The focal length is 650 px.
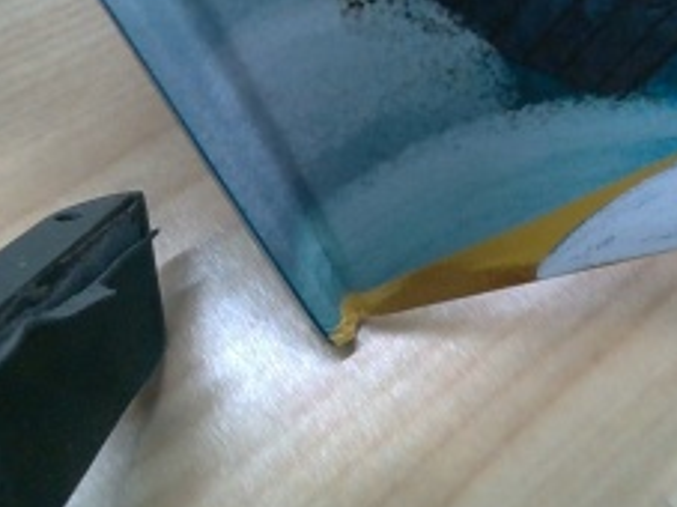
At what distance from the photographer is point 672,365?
9.7 centimetres

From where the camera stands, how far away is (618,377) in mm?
97

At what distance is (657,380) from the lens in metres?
0.10

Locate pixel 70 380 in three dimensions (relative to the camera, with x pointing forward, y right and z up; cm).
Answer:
(7.1, -2.7, -1.3)

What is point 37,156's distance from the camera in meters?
0.11

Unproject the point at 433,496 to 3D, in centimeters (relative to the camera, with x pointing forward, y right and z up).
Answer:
(9.2, 1.4, -3.5)

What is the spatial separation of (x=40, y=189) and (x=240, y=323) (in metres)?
0.04

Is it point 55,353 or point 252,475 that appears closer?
point 55,353

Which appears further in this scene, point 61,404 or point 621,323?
point 621,323

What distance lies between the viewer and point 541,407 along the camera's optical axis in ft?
0.31

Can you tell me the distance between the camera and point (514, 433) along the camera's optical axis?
9.5 centimetres

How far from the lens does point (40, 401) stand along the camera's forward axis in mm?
67

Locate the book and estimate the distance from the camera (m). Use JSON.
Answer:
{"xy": [347, 320], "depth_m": 0.097}

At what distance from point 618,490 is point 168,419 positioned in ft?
0.22

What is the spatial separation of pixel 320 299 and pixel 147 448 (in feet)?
0.11

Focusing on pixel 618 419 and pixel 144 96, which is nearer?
pixel 618 419

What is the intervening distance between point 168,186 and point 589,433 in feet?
0.25

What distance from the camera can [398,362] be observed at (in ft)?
0.33
